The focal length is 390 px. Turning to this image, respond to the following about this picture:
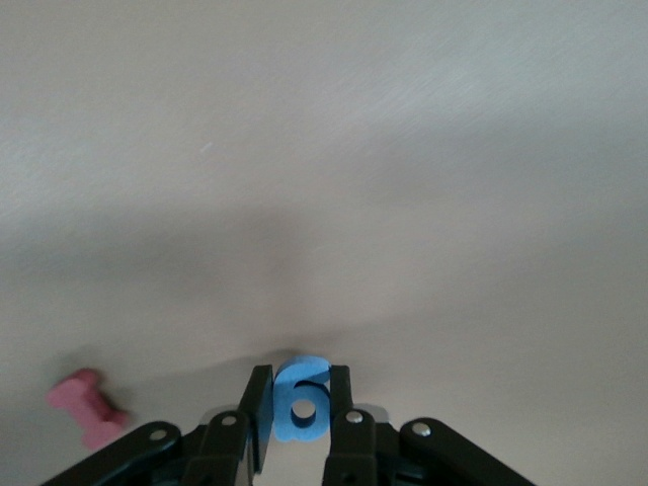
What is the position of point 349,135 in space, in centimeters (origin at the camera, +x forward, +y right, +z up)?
(16.1, 1.0, 4.5)

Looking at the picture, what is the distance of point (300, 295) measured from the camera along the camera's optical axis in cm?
17.1

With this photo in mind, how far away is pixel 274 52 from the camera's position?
15.3 cm

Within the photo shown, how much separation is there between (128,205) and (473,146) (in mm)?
146

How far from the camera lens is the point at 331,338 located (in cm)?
17.6

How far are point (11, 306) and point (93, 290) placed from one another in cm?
3.4

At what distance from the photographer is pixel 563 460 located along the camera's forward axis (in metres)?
0.20

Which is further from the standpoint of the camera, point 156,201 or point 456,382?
point 456,382

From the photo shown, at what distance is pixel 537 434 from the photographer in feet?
0.64

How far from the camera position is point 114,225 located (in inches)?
6.27

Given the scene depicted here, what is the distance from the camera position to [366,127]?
161 mm

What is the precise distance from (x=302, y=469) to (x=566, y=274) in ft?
0.51

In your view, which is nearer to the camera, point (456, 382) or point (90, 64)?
point (90, 64)

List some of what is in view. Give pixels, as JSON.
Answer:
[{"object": "blue letter", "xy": [303, 403]}]

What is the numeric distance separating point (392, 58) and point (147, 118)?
0.10 m

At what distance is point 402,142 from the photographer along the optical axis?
0.16 meters

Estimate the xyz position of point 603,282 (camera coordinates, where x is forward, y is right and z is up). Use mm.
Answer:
(184, 132, -18)

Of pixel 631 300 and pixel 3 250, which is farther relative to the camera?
pixel 631 300
